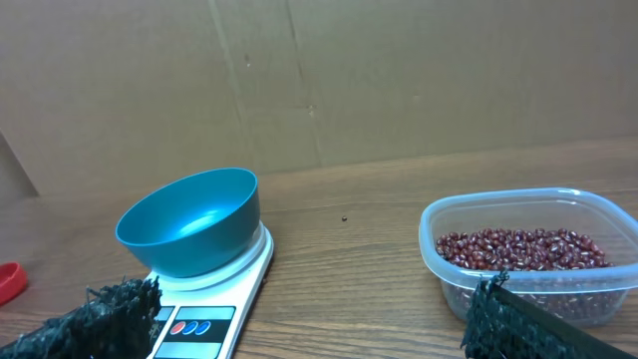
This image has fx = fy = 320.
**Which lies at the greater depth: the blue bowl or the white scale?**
the blue bowl

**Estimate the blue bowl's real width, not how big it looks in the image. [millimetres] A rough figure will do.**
138mm

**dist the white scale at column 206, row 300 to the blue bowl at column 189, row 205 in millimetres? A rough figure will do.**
154mm

